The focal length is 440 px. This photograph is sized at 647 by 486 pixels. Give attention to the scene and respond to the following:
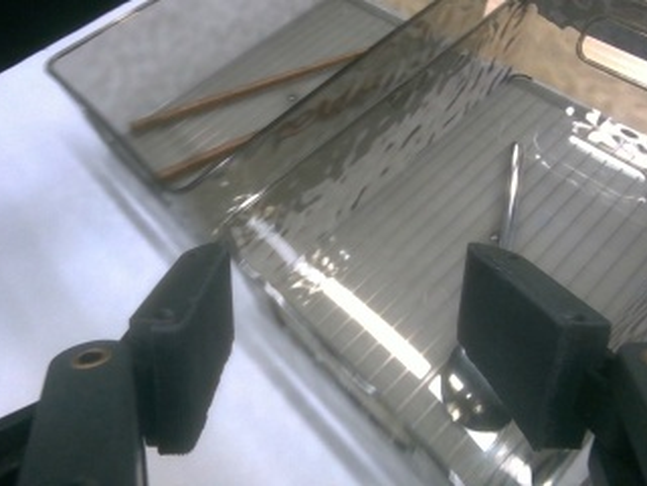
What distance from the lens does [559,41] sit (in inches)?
11.65

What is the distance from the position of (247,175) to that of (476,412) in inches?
6.55

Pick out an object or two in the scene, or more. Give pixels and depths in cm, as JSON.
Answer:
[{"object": "spoon", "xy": [510, 209], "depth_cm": 27.5}]

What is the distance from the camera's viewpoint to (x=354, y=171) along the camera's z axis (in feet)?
0.83

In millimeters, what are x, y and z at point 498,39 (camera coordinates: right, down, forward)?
(111, -130, 283)

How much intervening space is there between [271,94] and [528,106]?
0.619ft

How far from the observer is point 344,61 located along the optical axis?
13.86 inches

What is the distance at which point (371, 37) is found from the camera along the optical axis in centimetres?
36.5

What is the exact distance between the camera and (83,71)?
285 millimetres

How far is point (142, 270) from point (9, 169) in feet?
0.52

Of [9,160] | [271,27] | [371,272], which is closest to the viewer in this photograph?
[371,272]

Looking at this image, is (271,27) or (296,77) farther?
(271,27)

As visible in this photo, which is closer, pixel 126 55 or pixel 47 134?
pixel 126 55

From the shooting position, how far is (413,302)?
251 millimetres

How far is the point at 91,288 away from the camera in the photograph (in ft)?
0.89

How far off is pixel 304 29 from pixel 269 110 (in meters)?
0.10

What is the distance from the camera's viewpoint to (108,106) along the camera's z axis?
1.020ft

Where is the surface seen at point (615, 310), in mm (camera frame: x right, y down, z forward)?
(155, 36, 239)
